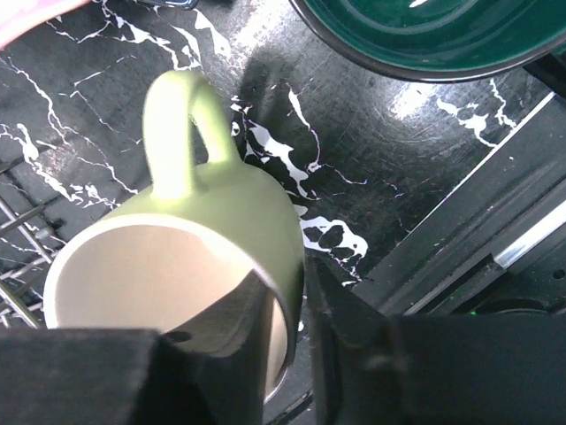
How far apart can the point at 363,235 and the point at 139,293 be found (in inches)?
4.62

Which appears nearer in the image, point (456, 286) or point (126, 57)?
point (126, 57)

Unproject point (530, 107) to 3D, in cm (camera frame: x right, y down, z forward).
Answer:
(11.2, -4.8, 16.9)

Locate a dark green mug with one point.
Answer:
[449,35]

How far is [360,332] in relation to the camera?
0.076 metres

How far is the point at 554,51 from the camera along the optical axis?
3.88 inches

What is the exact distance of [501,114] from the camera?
6.77 inches

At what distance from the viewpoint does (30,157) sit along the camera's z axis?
223 millimetres

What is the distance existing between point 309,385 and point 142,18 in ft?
0.848

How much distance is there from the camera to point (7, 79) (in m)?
0.203

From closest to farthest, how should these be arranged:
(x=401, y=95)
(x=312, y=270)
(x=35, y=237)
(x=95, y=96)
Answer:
(x=312, y=270)
(x=401, y=95)
(x=95, y=96)
(x=35, y=237)

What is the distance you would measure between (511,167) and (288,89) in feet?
0.390

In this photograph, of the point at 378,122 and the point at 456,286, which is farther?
the point at 456,286

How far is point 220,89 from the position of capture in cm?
18.8

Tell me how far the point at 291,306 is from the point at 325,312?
0.125 ft

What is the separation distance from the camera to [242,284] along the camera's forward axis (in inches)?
4.43

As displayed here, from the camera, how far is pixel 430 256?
0.716 feet

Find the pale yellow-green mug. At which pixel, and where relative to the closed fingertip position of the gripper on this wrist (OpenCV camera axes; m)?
(212, 212), offset (-0.018, -0.019, -0.035)

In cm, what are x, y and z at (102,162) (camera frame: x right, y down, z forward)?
(-10.1, -2.8, 21.7)
